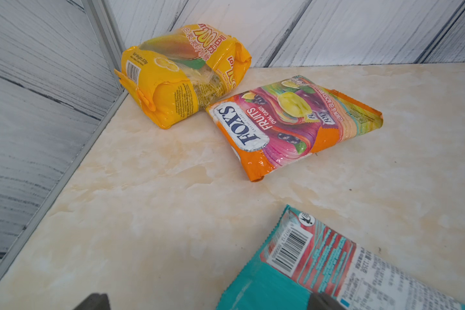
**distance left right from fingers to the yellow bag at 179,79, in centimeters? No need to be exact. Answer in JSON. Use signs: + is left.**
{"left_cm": 3}

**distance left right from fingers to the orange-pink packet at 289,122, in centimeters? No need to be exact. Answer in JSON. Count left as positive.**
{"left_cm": -10}

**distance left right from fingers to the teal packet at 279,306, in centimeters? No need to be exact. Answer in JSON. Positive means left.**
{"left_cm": -5}

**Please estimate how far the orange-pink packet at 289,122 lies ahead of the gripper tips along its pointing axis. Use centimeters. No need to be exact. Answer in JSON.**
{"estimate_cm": 17}

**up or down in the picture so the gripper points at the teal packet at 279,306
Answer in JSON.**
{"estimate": "down"}

